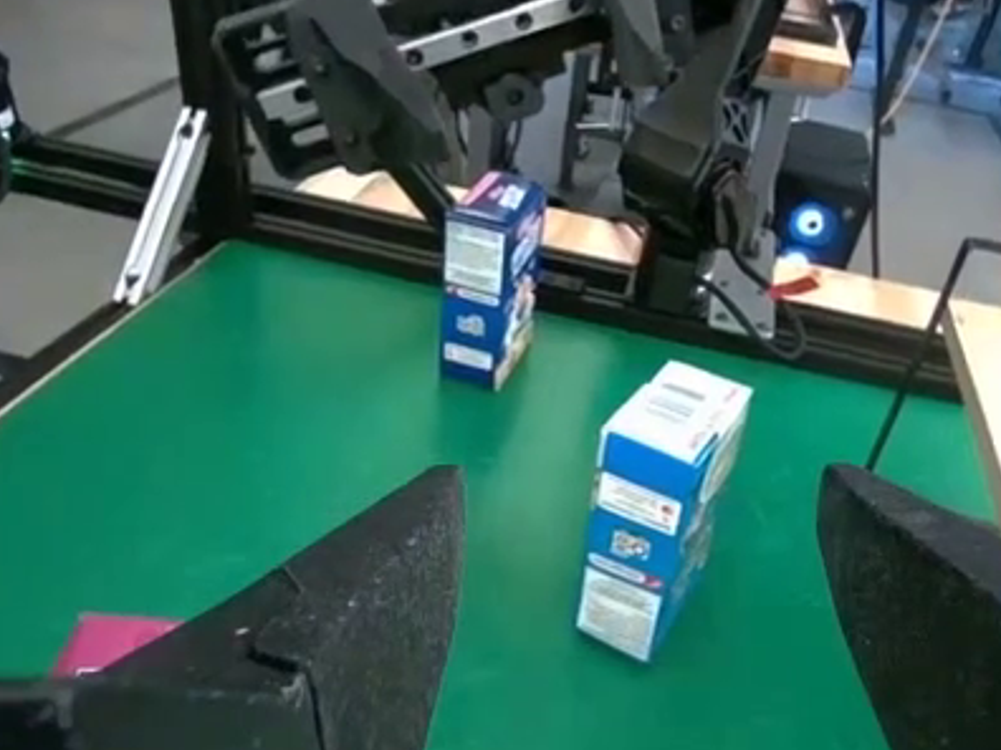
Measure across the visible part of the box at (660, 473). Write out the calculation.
Physical span ≈ 13.5 cm
Edges: (613, 645), (690, 367)
Span in pixels = sqrt((690 - 613)^2 + (645 - 367)^2) = 288 px
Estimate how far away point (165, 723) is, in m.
0.04
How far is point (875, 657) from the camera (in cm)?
9.0
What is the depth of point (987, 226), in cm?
296.6
